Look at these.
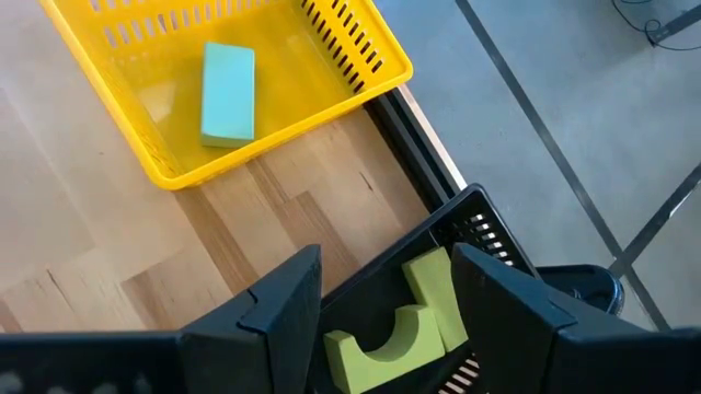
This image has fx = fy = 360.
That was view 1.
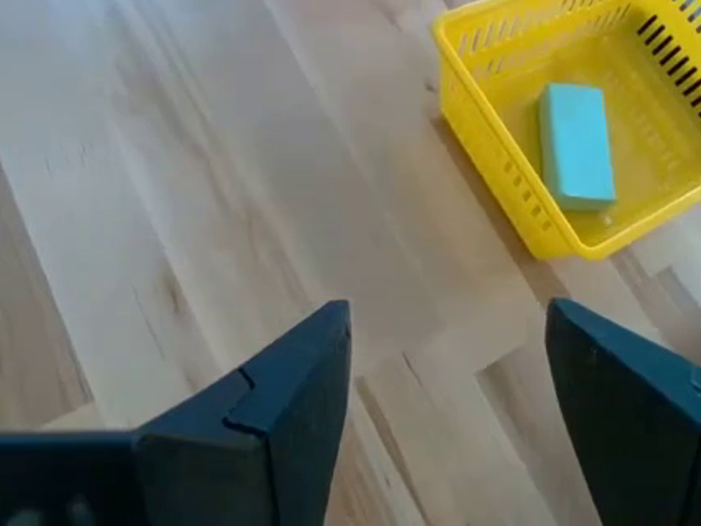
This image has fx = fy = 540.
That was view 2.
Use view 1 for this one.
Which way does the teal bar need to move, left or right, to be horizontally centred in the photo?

Right.

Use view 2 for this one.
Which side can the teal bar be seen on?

Right.

